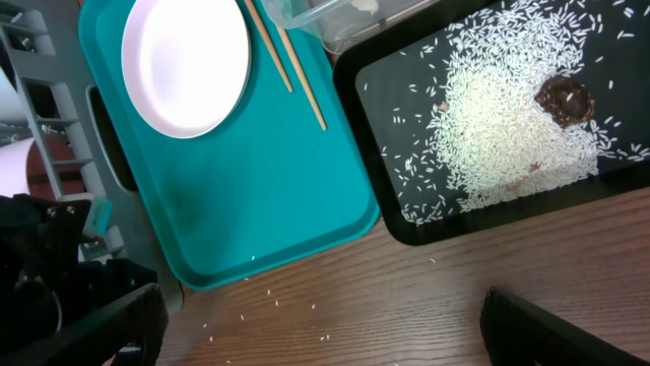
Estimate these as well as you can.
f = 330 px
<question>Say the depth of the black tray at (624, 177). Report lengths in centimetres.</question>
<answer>25.6 centimetres</answer>
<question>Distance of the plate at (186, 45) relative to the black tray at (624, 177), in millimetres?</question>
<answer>453 millimetres</answer>
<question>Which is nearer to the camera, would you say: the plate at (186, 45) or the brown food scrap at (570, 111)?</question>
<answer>the brown food scrap</answer>
